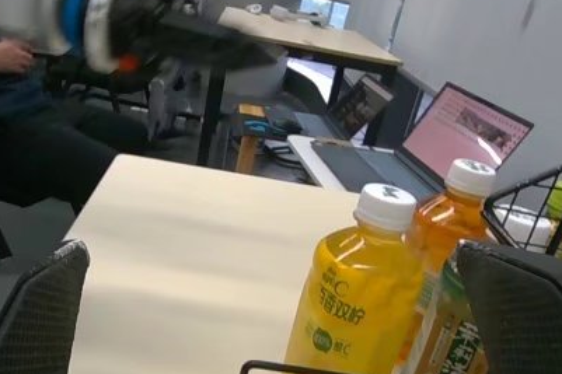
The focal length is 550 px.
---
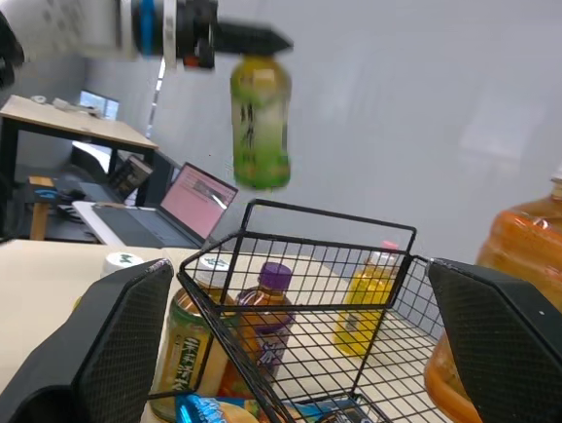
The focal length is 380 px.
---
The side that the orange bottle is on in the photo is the right.
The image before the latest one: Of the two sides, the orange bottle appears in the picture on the right.
